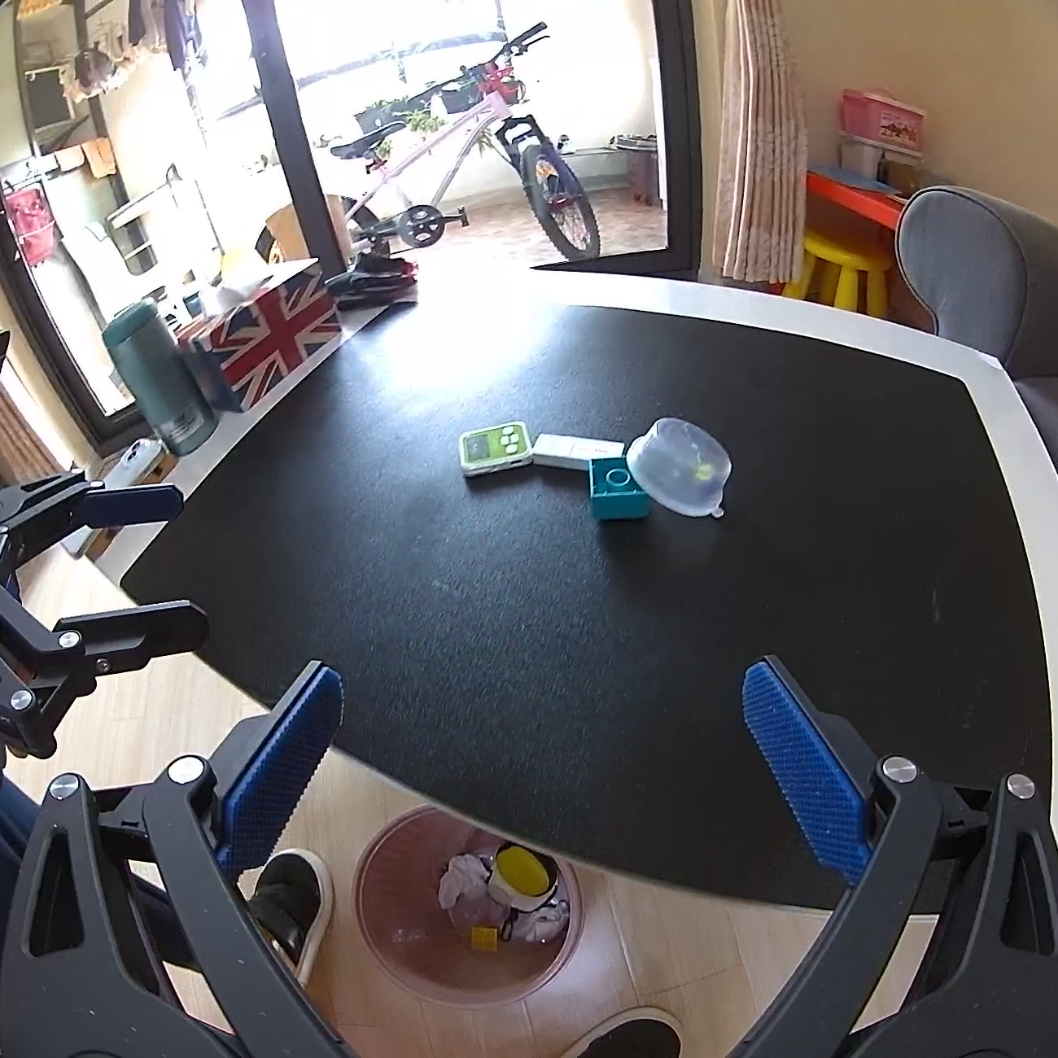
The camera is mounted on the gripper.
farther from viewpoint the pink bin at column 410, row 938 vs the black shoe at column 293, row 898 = black shoe
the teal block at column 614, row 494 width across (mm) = 28
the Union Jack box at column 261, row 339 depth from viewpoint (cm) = 42.6
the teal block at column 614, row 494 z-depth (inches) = 10.4
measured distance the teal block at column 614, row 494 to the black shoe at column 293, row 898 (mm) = 631
